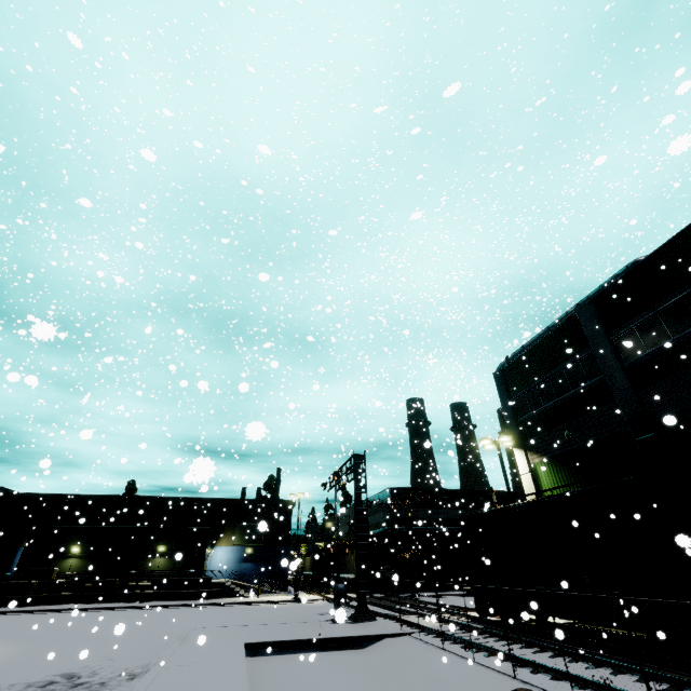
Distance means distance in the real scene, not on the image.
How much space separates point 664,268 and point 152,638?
29.8m

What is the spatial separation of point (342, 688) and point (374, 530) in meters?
36.6

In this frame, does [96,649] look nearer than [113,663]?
No

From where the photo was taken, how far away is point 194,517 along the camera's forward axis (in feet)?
150

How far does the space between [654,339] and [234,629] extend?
80.6 feet

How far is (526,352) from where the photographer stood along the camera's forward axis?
2383 centimetres

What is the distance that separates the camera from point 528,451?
22.5 metres

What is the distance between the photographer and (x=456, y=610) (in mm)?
23500

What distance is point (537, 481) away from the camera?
70.7 ft

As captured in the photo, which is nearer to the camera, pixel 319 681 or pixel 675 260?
pixel 319 681

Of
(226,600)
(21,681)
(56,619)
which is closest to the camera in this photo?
(21,681)

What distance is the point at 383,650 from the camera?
553 inches

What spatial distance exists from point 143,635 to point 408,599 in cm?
2211

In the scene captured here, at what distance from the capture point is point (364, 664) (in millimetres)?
12570

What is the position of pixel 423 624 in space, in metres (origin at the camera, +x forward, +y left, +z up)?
(17.72, -4.01, -14.31)

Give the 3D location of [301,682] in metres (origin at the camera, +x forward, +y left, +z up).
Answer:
(10.80, 1.37, -10.54)

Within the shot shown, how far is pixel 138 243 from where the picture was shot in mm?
4980

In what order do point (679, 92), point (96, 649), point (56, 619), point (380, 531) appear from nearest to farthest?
point (679, 92) < point (96, 649) < point (56, 619) < point (380, 531)

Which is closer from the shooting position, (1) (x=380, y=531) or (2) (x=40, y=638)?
(2) (x=40, y=638)

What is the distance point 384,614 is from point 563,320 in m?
20.4

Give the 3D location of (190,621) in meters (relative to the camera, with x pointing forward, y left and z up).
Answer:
(22.14, 9.93, -17.68)

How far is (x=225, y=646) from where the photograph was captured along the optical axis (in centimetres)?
1357

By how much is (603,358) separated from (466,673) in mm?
15559
